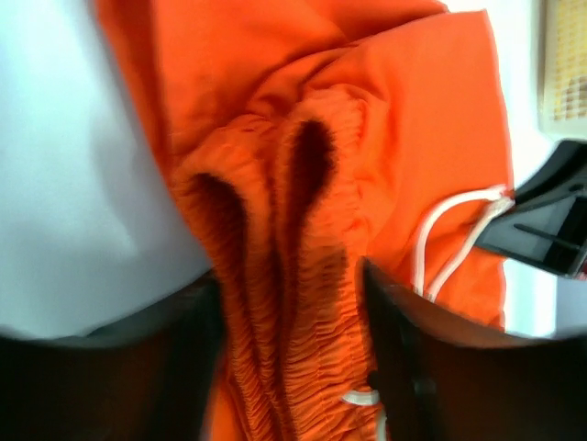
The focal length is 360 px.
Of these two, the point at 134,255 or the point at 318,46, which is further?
the point at 318,46

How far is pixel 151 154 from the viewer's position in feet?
0.41

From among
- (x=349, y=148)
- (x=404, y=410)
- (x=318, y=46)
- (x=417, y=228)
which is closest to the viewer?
(x=404, y=410)

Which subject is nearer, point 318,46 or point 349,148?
point 349,148

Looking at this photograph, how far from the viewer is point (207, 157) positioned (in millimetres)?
112

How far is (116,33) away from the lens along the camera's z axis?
115mm

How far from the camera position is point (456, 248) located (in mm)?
230

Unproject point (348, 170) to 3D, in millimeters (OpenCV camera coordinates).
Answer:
(19, -18, 130)

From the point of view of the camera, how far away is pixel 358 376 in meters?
0.14

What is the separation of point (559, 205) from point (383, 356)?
0.21 m

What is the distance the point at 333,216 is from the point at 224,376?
0.08 m

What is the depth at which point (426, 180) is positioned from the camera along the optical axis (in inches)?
7.86

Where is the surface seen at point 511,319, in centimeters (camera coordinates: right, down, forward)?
(26.9, 12.3, 43.9)

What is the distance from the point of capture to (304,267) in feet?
0.41

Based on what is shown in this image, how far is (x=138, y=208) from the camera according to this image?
0.12 meters

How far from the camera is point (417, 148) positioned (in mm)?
189

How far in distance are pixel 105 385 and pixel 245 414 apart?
0.09 metres

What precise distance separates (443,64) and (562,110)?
1.296ft

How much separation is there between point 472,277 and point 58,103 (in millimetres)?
256

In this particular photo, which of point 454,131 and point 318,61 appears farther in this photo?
point 454,131

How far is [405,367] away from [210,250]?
0.07m

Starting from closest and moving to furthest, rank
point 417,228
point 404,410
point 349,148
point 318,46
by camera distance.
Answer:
point 404,410
point 349,148
point 318,46
point 417,228

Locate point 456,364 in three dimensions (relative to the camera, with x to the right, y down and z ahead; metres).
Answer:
(0.032, 0.029, 0.071)
